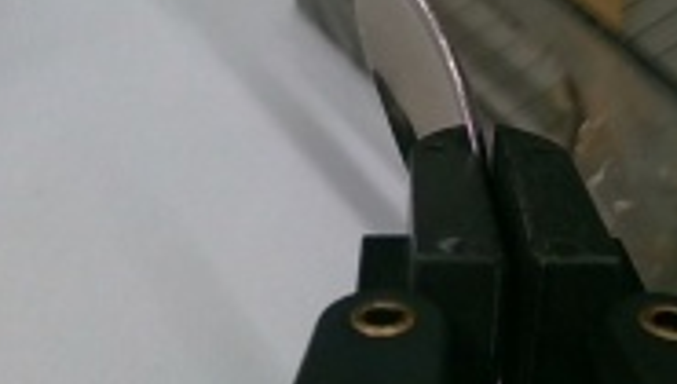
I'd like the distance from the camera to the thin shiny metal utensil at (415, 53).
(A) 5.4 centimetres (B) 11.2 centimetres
B
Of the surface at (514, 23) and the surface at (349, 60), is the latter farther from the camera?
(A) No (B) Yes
B
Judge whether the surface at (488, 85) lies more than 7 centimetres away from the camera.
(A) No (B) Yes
B
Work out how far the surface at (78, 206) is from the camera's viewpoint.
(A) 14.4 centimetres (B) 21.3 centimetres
B
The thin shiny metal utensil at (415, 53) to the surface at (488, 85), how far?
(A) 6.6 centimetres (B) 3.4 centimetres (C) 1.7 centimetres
A
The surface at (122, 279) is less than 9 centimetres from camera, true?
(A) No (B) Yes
A
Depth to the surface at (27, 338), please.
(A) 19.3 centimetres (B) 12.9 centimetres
A
